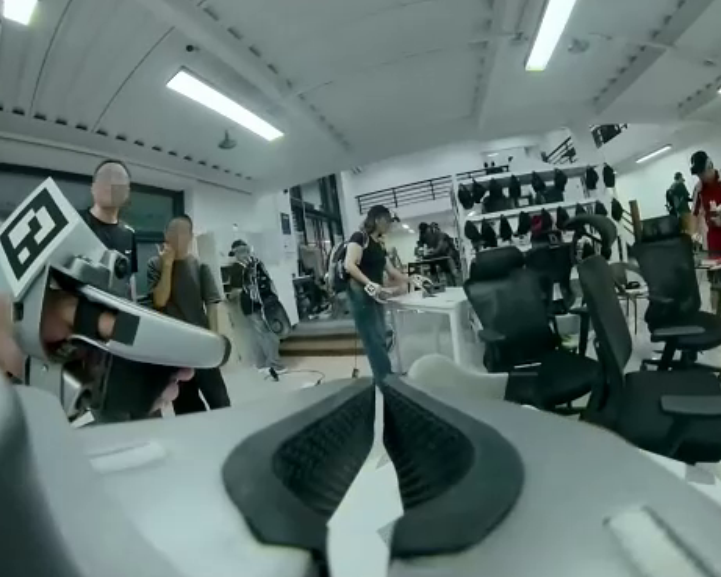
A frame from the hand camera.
Looking at pixel (465, 213) and pixel (358, 139), the one further back is pixel (358, 139).
When pixel (163, 224) and pixel (315, 114) are compared by distance to the camera, the closer is pixel (315, 114).
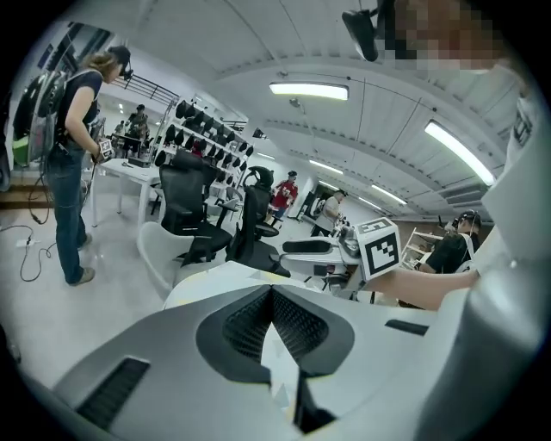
Looking at pixel (328, 189) and pixel (312, 146), the one further back is pixel (328, 189).
When pixel (309, 147) and pixel (259, 204) are compared by distance to the camera, the closer is pixel (259, 204).
